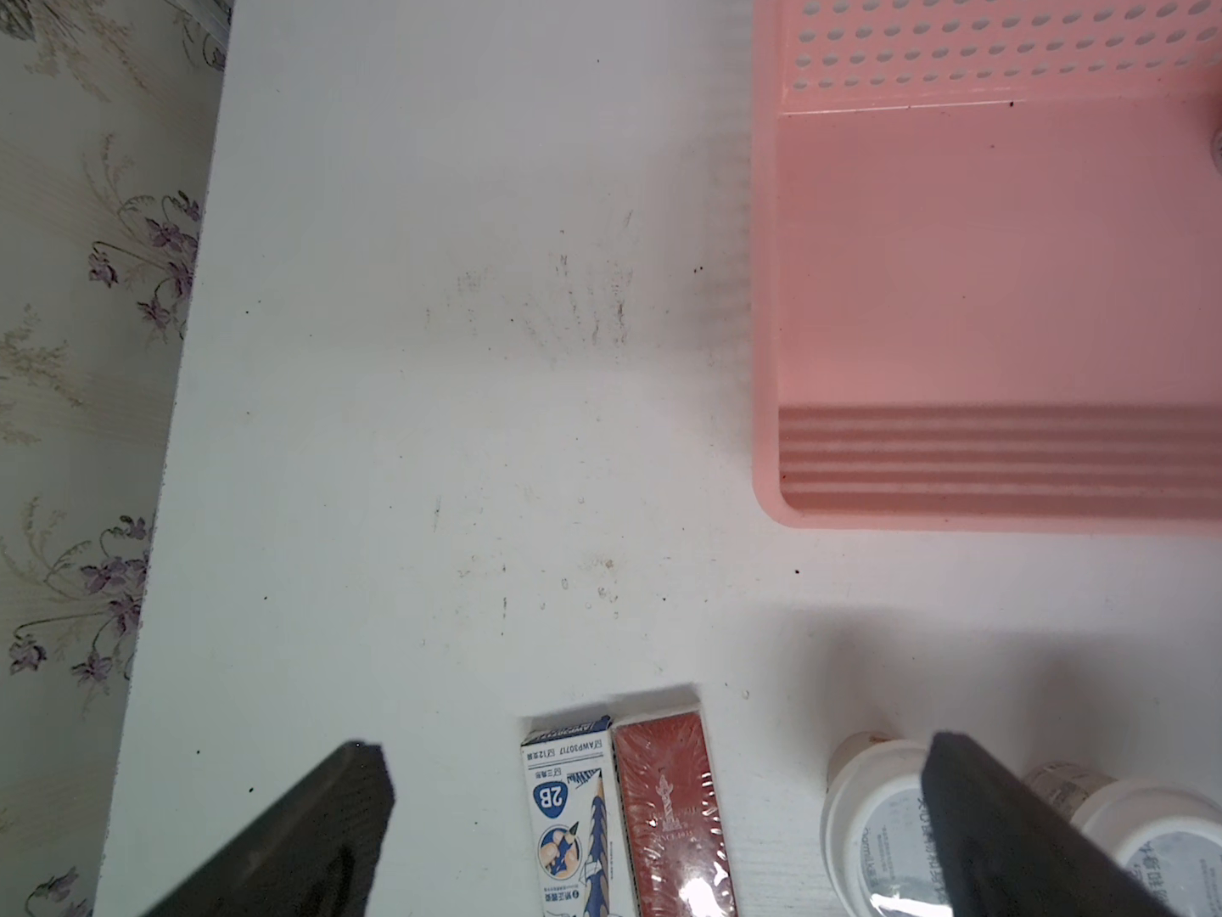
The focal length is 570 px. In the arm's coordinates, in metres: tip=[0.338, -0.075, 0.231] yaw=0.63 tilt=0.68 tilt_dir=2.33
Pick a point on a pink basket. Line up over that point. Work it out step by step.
Pink basket: pixel (1067, 336)
Spot straight below the gripper: (702, 628)
Gap right in the image: about 0.203 m
Gap up in the image: about 0.146 m
Image right, in the arm's axes = (cos(yaw), sin(yaw)) = (cos(0.63), sin(0.63)) = (0.808, 0.589)
Image up, in the arm's axes = (-sin(yaw), cos(yaw)) = (-0.589, 0.808)
Move = gap right * image right + gap up * image up = 0.203 * (0.808, 0.589) + 0.146 * (-0.589, 0.808) = (0.078, 0.238) m
Goal = tip + move = (0.338, -0.075) + (0.078, 0.238) = (0.416, 0.163) m
Length of the move = sqrt(0.078^2 + 0.238^2) = 0.250 m
Already lined up (within 0.02 m)? 0.250 >= 0.02, so no
